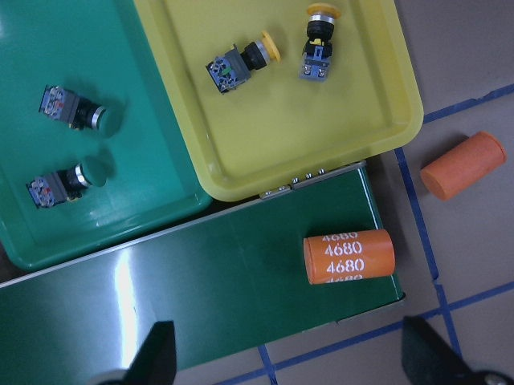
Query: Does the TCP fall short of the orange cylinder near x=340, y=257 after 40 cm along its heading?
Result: no
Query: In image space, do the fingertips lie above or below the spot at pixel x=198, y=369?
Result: above
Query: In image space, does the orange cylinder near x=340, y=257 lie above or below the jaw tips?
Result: above
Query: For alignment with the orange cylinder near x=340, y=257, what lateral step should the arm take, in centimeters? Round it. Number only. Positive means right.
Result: 7
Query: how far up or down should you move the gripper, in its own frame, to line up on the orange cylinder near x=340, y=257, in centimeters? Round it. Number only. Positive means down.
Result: 3
